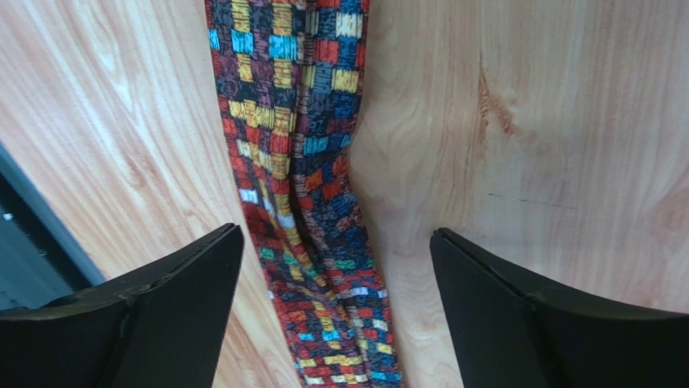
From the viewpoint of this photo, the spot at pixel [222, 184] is 0.155 metres away.
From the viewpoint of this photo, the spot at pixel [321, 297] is 0.162 metres away.
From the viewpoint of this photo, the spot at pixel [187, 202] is 0.164 metres away.
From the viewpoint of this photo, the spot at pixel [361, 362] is 0.193 metres away.
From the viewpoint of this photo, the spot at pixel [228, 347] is 0.224 metres away.
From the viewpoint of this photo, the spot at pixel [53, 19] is 0.126 metres away.
